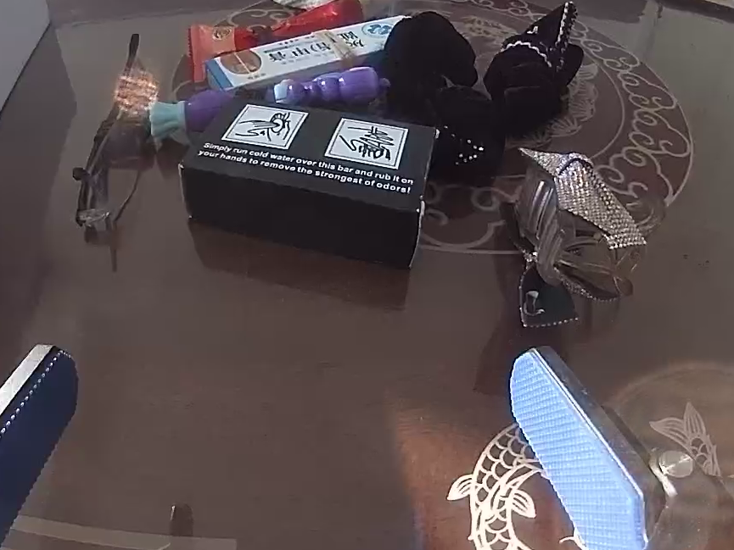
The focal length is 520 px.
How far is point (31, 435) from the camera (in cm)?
8.6
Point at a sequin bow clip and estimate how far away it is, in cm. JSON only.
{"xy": [578, 225], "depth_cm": 15.6}
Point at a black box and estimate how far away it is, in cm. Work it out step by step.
Pixel: (302, 182)
Opposite edges: (185, 154), (423, 201)
Apparent span = √((423 - 185)² + (201 - 154)²) = 243 px
Real span ≈ 10.0 cm
Depth = focal length · real span / apparent span = 520 · 10.0 / 243 = 21.4 cm
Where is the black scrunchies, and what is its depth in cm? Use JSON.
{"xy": [429, 55], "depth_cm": 27.2}
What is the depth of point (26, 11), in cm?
37.2
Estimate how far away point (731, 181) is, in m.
0.242
